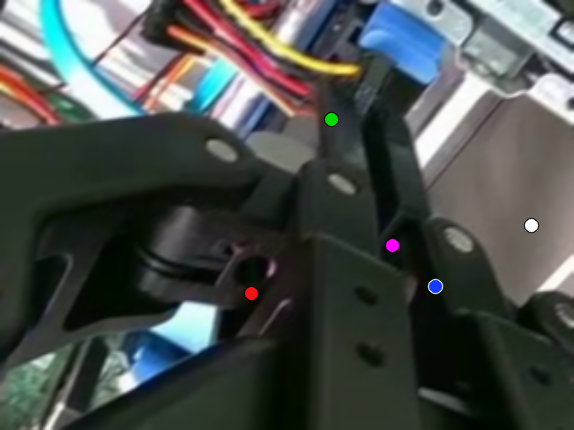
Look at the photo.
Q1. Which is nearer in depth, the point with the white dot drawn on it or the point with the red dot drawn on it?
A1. The point with the red dot drawn on it.

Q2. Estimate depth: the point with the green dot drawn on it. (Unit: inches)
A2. 5.8 inches.

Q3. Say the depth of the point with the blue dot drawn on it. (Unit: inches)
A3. 4.6 inches.

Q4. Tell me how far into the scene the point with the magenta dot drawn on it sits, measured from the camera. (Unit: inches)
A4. 5.2 inches.

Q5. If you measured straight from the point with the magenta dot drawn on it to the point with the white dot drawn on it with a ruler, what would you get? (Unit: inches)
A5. 4.8 inches.

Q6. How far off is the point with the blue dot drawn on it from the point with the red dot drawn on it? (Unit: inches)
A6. 1.1 inches.

